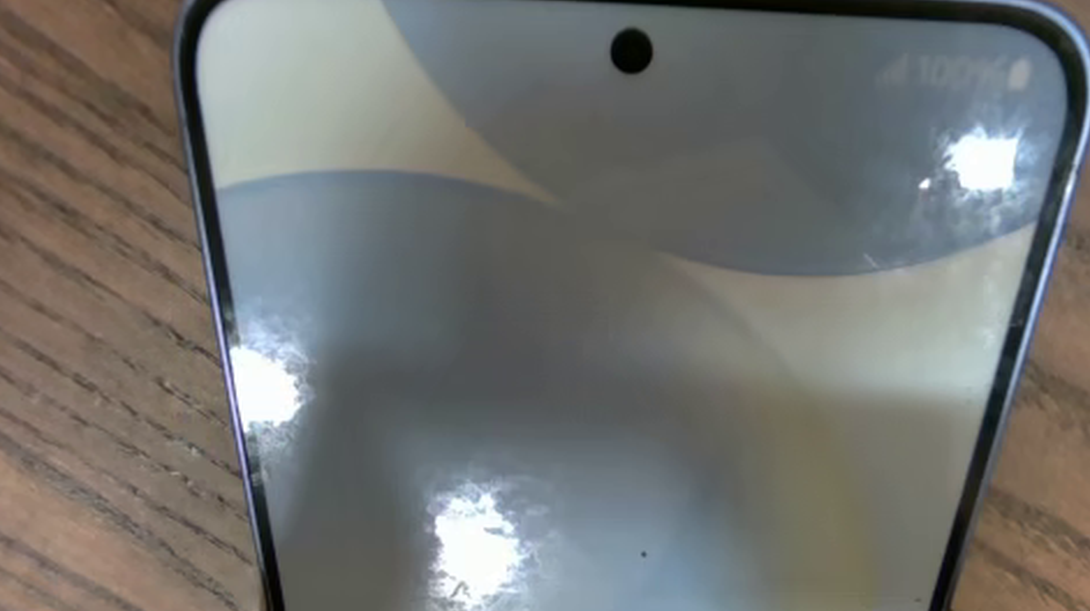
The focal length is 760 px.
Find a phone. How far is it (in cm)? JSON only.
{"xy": [630, 223], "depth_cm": 6.3}
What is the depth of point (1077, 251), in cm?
7.6
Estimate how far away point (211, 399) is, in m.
0.08
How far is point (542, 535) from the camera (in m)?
0.08
